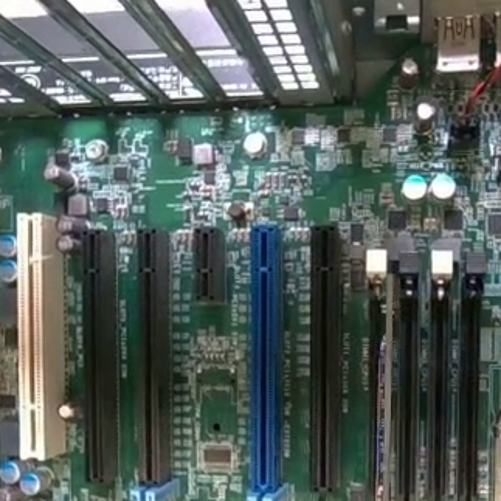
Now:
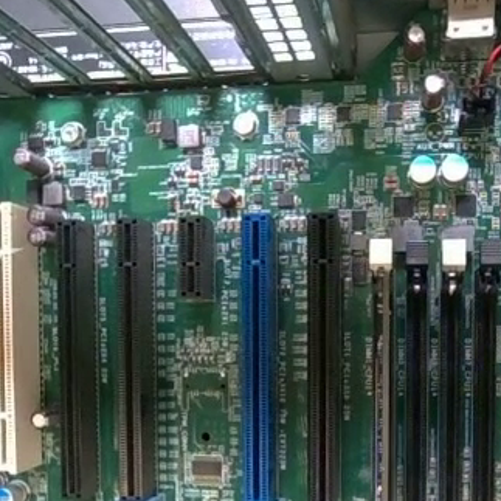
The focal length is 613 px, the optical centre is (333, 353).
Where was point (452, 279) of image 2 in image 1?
[440, 286]
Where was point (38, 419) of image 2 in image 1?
[64, 410]
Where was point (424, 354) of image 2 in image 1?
[415, 353]
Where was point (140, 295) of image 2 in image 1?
[158, 298]
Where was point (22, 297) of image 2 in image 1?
[50, 299]
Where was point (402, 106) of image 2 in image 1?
[396, 129]
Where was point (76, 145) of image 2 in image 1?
[100, 160]
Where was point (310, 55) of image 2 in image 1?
[314, 84]
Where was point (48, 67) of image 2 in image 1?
[74, 89]
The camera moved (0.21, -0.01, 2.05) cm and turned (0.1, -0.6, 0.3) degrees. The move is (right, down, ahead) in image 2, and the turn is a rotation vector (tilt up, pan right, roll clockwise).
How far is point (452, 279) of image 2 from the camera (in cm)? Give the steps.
In image 1: (440, 286)
Lens distortion: small
Without the rotation = (440, 286) rotated by (-0.1, 0.6, -0.3) degrees = (446, 286)
Parallax in y = 286 − 279 = 7 px, too small to triangulate
Depth ≈ 17.7 cm
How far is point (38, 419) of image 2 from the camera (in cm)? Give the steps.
In image 1: (64, 410)
Lens distortion: small
Without the rotation = (64, 410) rotated by (-0.1, 0.6, -0.3) degrees = (72, 412)
Parallax in x = 72 − 38 = 34 px
Pixels from centre = 72 − 333 = -261 px
Depth = (focal length × move right − pixels from centre × move ahead) ÷ parallax = (613 × 0.21 − (-261) × 2.05) ÷ 34 = (128.73 − (-535.05)) ÷ 34 = 663.78 ÷ 34 = 19.5 cm
